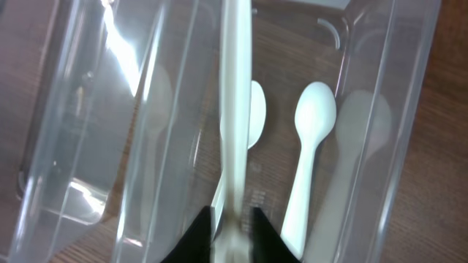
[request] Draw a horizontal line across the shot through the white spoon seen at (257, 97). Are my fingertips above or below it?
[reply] Below
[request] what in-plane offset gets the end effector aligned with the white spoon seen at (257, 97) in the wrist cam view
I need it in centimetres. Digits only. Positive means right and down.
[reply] (+2.2, -1.2)
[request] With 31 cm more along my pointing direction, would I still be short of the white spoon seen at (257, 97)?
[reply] No
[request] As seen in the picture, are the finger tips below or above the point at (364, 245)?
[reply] Above
